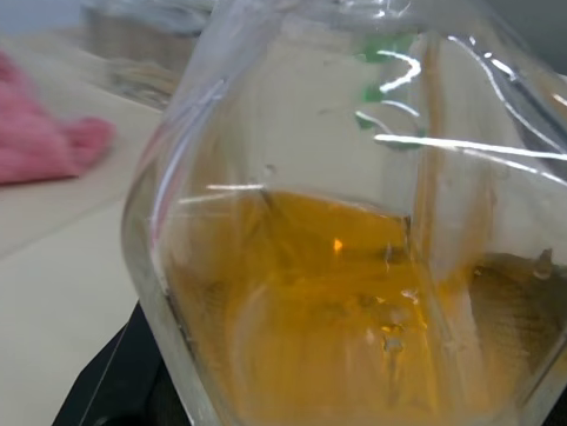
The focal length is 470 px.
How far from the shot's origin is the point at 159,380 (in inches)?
2.33

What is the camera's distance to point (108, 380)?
0.058m

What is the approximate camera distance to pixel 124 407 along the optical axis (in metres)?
0.055

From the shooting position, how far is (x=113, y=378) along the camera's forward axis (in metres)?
0.059

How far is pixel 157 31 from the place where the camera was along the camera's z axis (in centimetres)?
40.3

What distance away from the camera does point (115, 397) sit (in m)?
0.057

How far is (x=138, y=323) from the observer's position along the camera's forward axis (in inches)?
2.60
